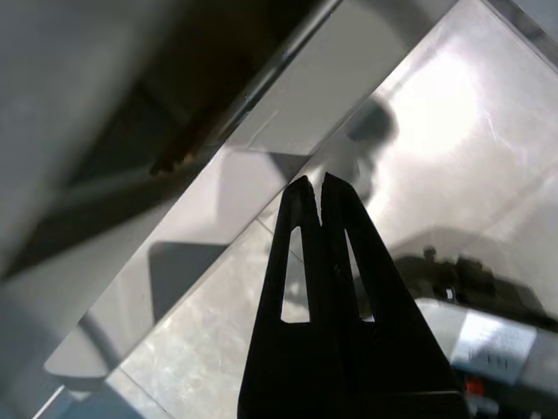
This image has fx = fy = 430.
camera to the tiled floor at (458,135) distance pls about 81.0 centimeters
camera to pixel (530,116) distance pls about 77.2 centimeters
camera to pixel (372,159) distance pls about 86.2 centimeters
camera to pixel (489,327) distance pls about 64.3 centimeters
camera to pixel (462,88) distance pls about 78.8 centimeters
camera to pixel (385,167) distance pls about 85.9 centimeters
